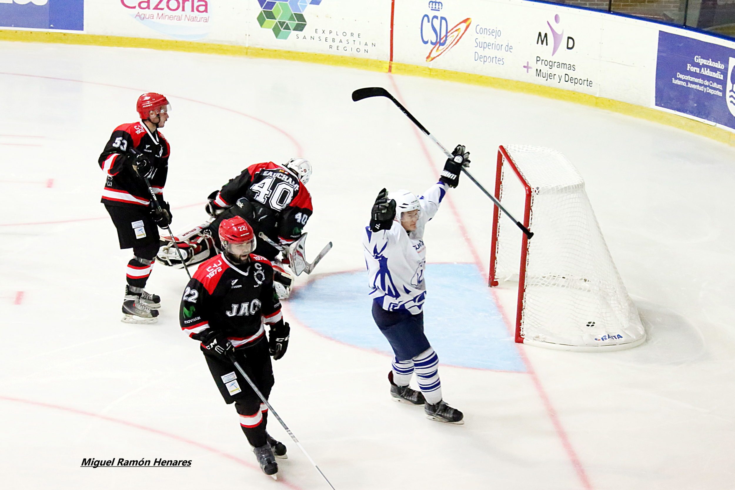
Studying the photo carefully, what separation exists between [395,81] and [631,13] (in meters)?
4.17

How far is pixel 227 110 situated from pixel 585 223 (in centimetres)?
1034

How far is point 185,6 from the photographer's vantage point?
26.3 m

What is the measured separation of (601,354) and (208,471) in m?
3.26

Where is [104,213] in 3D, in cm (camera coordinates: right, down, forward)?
(-209, -25, 1430)

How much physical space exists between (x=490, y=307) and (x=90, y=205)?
14.2 feet

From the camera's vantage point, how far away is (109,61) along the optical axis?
25.0m

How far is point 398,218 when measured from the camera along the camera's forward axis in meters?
8.49

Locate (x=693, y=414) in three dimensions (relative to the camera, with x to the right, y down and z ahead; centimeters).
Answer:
(168, 88, 929)

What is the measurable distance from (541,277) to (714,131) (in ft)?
26.3

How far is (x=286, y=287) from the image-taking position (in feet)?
37.7

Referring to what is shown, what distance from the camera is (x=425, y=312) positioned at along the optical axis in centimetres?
1137

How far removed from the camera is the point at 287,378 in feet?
31.9

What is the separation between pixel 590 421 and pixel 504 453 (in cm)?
76

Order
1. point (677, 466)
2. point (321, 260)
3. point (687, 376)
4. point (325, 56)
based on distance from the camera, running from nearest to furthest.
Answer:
1. point (677, 466)
2. point (687, 376)
3. point (321, 260)
4. point (325, 56)

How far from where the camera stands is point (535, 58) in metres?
22.5

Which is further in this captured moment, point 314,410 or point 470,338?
point 470,338

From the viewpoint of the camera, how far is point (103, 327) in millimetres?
10742

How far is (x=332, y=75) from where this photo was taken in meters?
24.4

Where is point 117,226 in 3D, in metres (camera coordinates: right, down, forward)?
(-1.49, -0.11, 10.66)

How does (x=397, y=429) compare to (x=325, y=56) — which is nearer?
(x=397, y=429)

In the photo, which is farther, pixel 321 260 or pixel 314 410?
pixel 321 260

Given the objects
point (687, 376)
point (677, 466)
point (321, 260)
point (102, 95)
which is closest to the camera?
point (677, 466)
